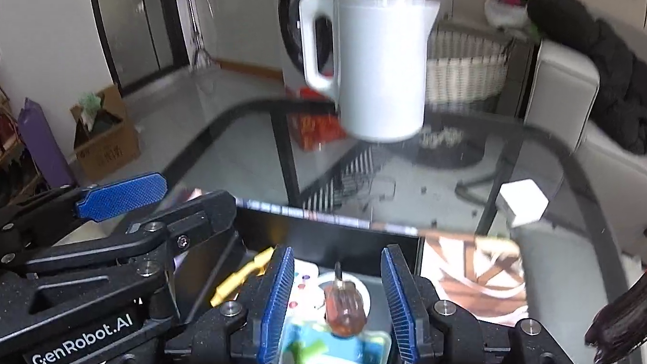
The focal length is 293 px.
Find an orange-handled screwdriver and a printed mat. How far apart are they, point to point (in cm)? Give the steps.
Orange-handled screwdriver: pixel (345, 309), depth ≈ 17.8 cm
Printed mat: pixel (467, 280), depth ≈ 24.9 cm
Gap across the image ≈ 12.0 cm
Depth gap = 24.9 − 17.8 = 7.1 cm
Straight-line distance = √(gap across the image² + depth gap²) = √(12.0² + 7.1²) = 13.9 cm
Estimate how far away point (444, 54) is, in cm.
101.8
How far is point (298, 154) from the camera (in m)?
0.427
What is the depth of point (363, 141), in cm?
44.2
